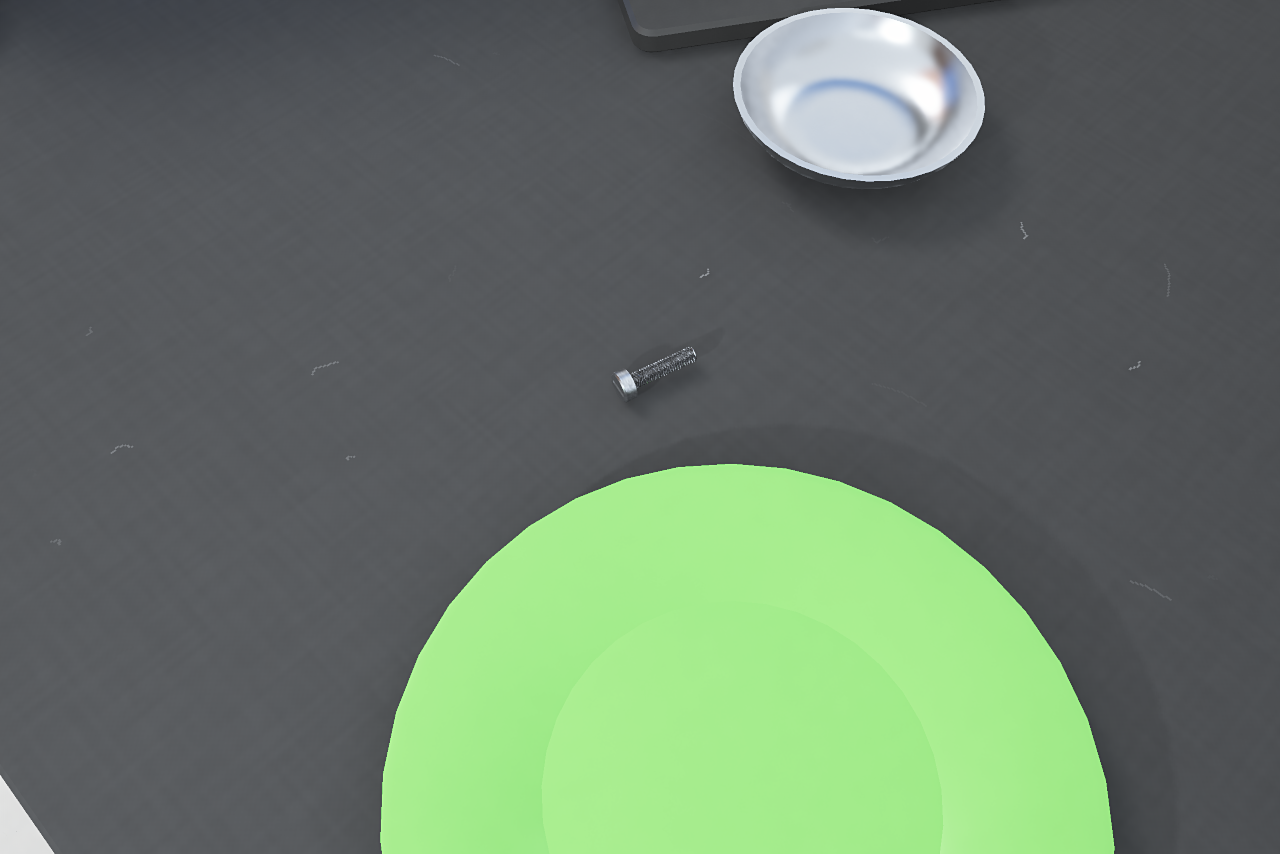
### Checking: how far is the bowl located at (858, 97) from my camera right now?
about 0.469 meters

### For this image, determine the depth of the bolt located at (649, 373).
about 0.388 meters

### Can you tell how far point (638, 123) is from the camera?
about 0.464 meters

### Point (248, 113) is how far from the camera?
about 0.464 meters

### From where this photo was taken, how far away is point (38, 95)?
about 0.468 meters

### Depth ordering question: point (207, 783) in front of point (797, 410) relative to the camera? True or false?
true

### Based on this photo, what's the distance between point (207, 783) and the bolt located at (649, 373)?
about 0.190 meters

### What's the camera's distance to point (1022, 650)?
about 0.329 meters

